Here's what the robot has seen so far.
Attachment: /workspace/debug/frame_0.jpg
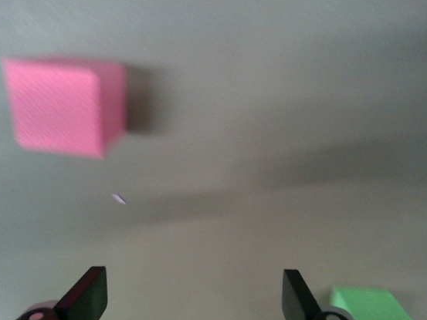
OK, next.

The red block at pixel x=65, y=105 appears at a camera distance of 20.0 cm.
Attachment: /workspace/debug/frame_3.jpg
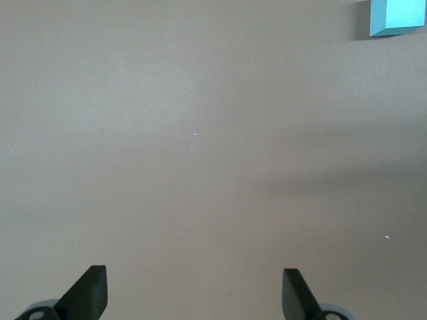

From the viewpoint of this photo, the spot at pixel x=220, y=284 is 63.3 cm away.
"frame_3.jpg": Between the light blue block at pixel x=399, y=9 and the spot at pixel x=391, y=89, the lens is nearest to the light blue block at pixel x=399, y=9.
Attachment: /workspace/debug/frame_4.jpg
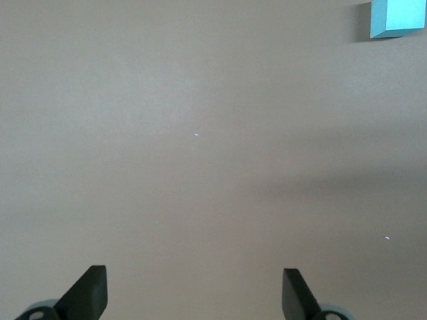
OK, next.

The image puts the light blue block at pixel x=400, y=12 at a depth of 47.8 cm.
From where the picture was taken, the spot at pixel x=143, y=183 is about 61.0 cm away.
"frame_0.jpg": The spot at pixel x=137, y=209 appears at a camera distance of 29.8 cm.
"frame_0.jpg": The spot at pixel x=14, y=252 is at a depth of 32.8 cm.
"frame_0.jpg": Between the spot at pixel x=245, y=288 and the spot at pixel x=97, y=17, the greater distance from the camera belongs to the spot at pixel x=245, y=288.
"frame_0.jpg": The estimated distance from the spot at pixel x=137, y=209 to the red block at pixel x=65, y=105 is 13.2 cm.
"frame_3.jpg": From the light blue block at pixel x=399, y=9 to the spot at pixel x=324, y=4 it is 12.0 cm.
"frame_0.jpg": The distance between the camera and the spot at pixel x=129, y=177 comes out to 28.4 cm.
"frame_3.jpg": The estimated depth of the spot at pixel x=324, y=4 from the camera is 53.5 cm.
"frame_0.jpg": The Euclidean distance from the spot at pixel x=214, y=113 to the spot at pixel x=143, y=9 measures 9.6 cm.
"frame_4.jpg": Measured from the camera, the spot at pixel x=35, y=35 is 57.9 cm away.
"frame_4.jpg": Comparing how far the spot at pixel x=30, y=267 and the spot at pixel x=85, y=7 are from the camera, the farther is the spot at pixel x=30, y=267.
